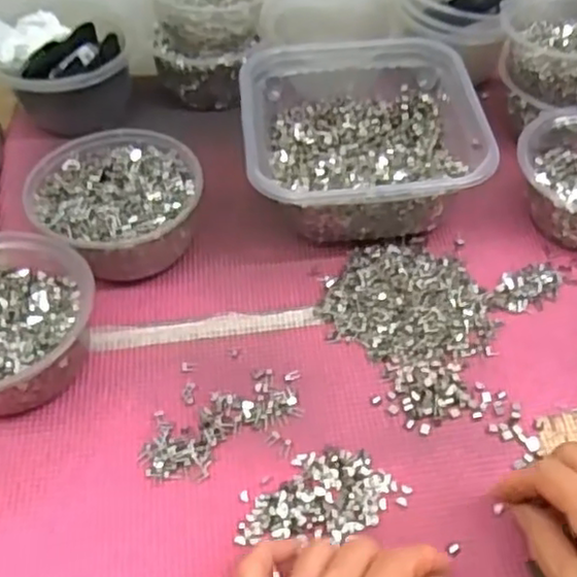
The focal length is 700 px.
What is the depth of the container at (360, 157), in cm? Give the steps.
Opposite edges: (243, 143), (497, 144)
Real size ~ 19.7 cm
Apparent size = sqrt((497 - 243)**2 + (144 - 143)**2) = 254 px
Distance = focal length * real size / apparent size = 700 * 19.7 / 254 = 54.3 cm
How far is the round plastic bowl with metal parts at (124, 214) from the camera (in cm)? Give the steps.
Opposite edges: (21, 196), (201, 196)
Real size ~ 12.9 cm
Apparent size = 201 - 21 = 180 px
Distance = focal length * real size / apparent size = 700 * 12.9 / 180 = 50.2 cm
